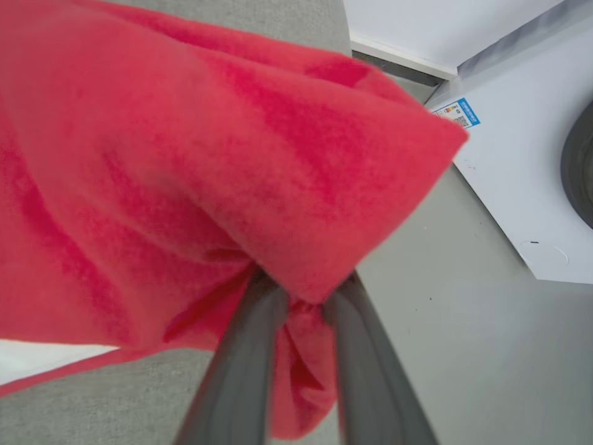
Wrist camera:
The photo places the spot at pixel [561, 143] at a depth of 0.539 m.
Seen from the camera, the spot at pixel [414, 47] lies at a depth of 0.607 m.
The 3D distance between the spot at pixel [514, 55] and the spot at pixel [414, 47] comes to 0.194 m.
Looking at the spot at pixel [562, 298] and the spot at pixel [514, 55], what sits nearer the lens is the spot at pixel [514, 55].
The photo places the spot at pixel [488, 198] at a depth of 0.699 m.
The scene depth at the spot at pixel [493, 50] is 0.614 m.
The spot at pixel [468, 319] is at a depth of 0.642 m.
